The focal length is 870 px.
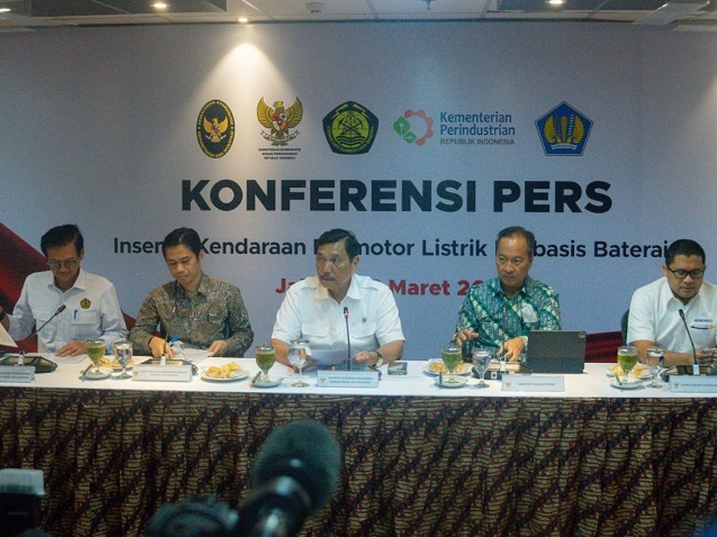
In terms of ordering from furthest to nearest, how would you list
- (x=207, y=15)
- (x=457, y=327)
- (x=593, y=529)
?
(x=207, y=15) > (x=457, y=327) > (x=593, y=529)

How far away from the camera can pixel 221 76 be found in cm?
559

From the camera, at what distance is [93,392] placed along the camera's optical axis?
3376 millimetres

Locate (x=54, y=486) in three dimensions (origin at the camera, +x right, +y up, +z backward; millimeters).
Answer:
(-1188, -855, -3428)

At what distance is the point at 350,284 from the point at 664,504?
1.69 metres

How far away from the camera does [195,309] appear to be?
438 cm

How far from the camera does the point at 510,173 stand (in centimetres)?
549

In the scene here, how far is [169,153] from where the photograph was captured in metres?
5.67

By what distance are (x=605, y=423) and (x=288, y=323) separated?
157 centimetres

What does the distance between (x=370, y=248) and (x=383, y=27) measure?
1.39 m

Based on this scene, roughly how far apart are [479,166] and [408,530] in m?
2.80

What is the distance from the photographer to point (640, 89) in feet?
17.7

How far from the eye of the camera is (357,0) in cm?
487

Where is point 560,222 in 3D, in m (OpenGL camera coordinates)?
(1.27, 0.29, -5.49)

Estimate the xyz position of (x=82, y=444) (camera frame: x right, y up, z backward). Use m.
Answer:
(-1.06, -0.68, -3.37)

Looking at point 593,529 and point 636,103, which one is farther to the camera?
point 636,103

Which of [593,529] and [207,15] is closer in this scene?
[593,529]

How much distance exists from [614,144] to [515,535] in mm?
2971

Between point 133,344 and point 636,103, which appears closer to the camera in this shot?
point 133,344

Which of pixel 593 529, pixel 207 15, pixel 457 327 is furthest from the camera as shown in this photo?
pixel 207 15

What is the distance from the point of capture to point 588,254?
5492 millimetres

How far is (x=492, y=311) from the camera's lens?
13.7 feet

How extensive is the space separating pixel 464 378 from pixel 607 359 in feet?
7.85
